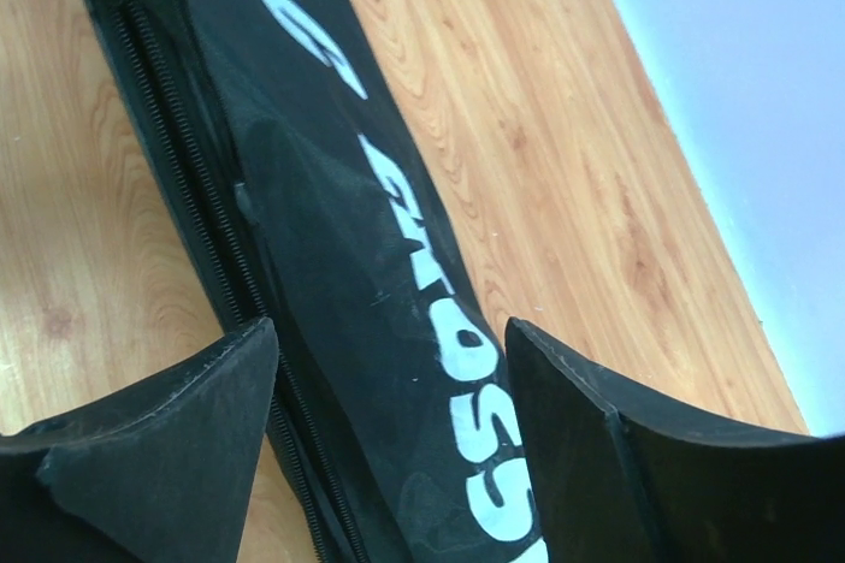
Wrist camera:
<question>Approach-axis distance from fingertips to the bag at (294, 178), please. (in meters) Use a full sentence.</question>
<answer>The approach-axis offset between the TCP and the bag at (294, 178) is 0.096m.</answer>
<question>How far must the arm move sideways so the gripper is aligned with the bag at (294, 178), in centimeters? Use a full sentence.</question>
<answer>I need to move sideways to line up with the bag at (294, 178), and the move is 4.0cm left.</answer>
